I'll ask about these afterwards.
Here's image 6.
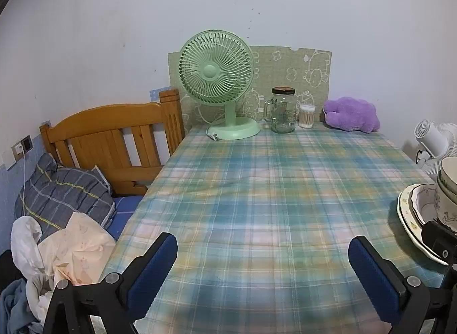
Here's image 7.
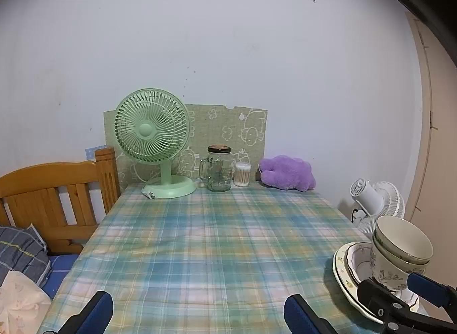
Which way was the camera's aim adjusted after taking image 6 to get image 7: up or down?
Up.

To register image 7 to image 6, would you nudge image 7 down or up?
Up.

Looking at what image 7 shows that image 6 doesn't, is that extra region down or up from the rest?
Up.

